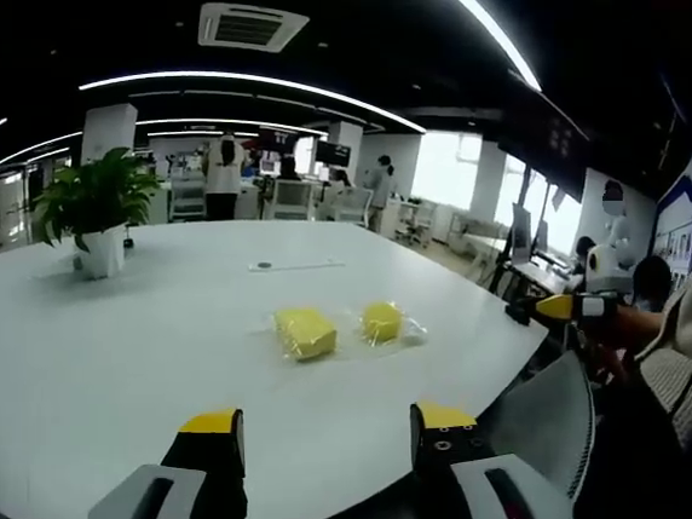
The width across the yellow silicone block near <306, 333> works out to 0.083 metres.
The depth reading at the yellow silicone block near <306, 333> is 0.380 metres.
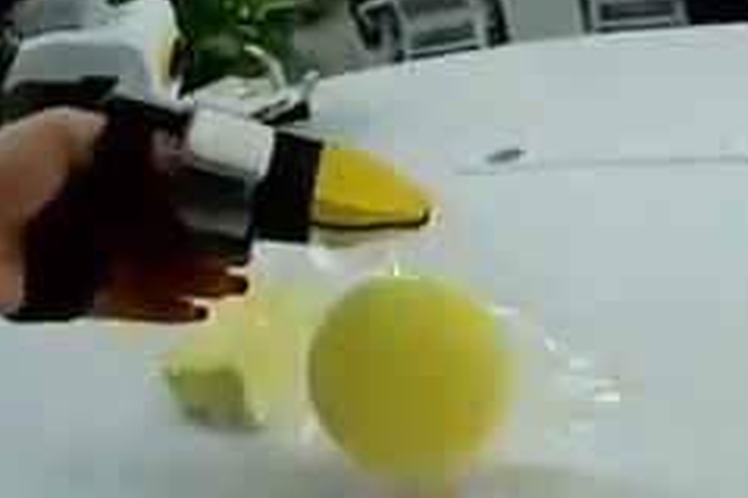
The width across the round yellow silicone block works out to 0.078 metres.
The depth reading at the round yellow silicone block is 0.246 metres.
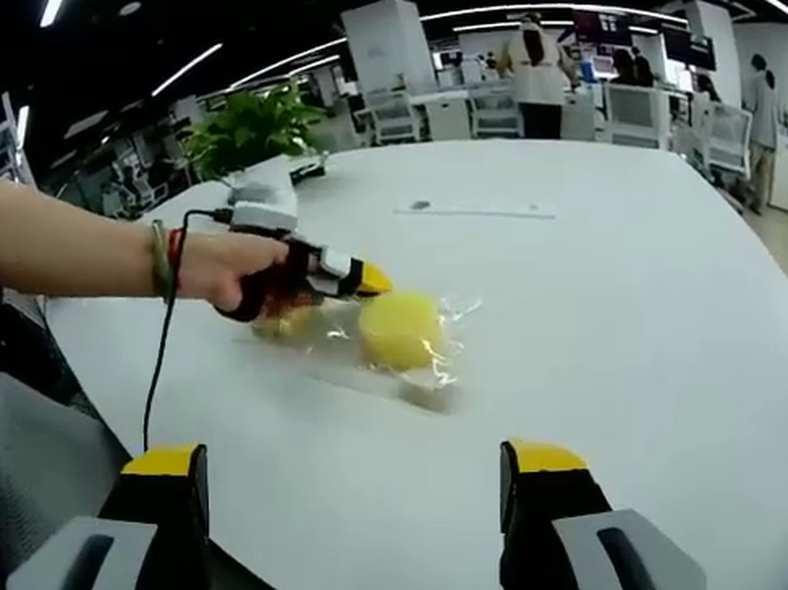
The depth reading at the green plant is 0.729 metres.
